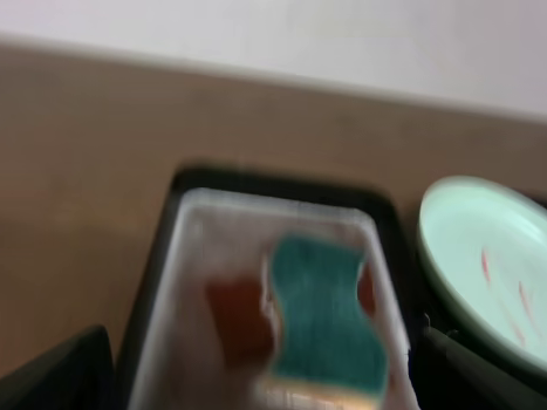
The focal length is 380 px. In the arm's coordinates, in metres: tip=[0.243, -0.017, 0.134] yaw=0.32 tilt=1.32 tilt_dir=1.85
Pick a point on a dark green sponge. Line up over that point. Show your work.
Dark green sponge: pixel (330, 353)
Going straight down, the gripper lands: below the picture
Offset right in the picture ~ 0.068 m
Offset up in the picture ~ 0.074 m
Picture right, in the arm's axes = (cos(yaw), sin(yaw)) = (cos(0.32), sin(0.32)) = (0.949, 0.315)
Picture up, in the arm's axes = (-sin(yaw), cos(yaw)) = (-0.315, 0.949)
Move = offset right * picture right + offset up * picture up = 0.068 * (0.949, 0.315) + 0.074 * (-0.315, 0.949) = (0.041, 0.092) m
Goal = tip + move = (0.243, -0.017) + (0.041, 0.092) = (0.284, 0.075) m
Distance to move = sqrt(0.041**2 + 0.092**2) = 0.101 m
Lined up already (within 0.02 m)? 0.101 >= 0.02, so no
